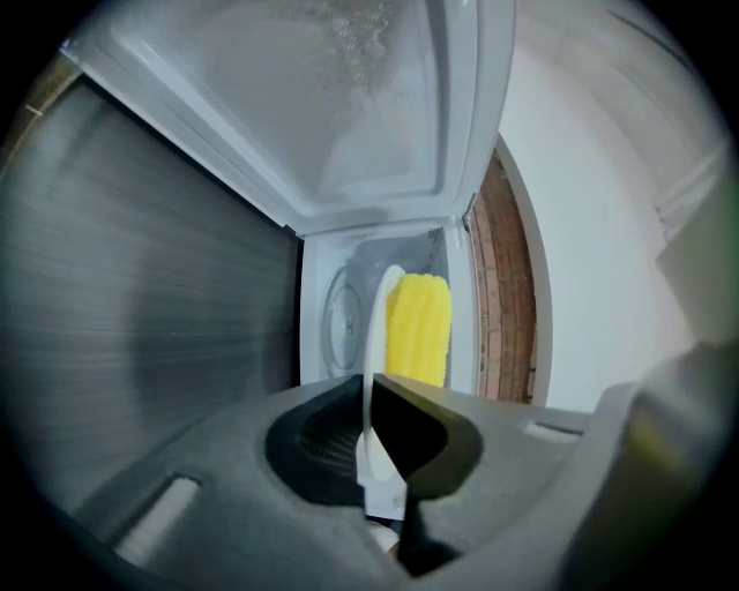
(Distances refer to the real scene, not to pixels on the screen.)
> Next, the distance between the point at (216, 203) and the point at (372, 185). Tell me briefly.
Estimated: 160 mm.
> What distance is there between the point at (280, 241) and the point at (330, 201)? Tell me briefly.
About 93 mm.
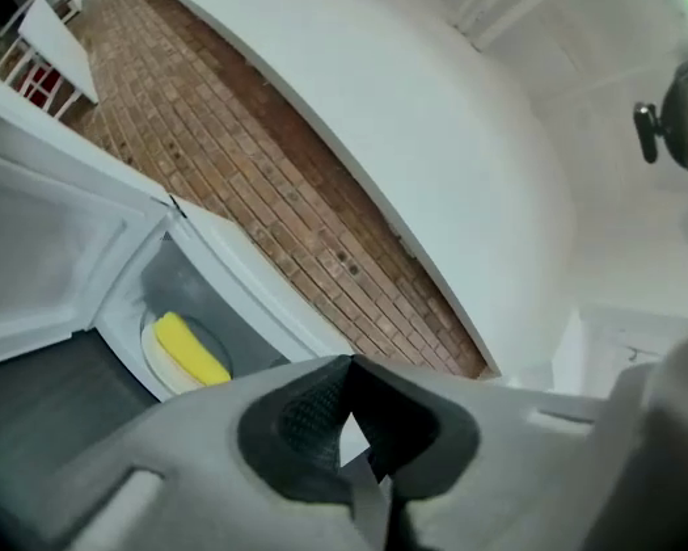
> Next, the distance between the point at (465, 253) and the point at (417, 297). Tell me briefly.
Estimated: 283 mm.
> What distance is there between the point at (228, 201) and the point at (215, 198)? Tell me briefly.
About 53 mm.
